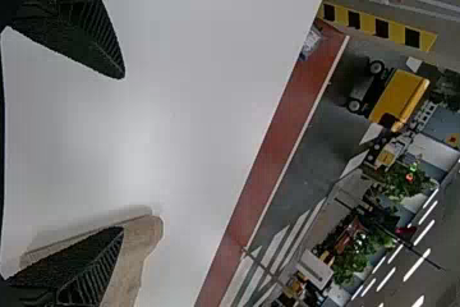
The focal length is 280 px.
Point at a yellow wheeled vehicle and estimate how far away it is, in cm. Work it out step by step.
Location: (387, 92)
Endpoints: (373, 122), (398, 70)
Size in the image = sqrt((398 - 373)^2 + (122 - 70)^2) = 58 px
Actual size: about 69.6 cm
Distance from the camera = focal length * actual size / size in the image = 280 * 69.6 / 58 = 336.0 cm
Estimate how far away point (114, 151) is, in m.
0.301
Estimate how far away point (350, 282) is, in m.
8.702
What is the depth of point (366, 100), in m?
3.749
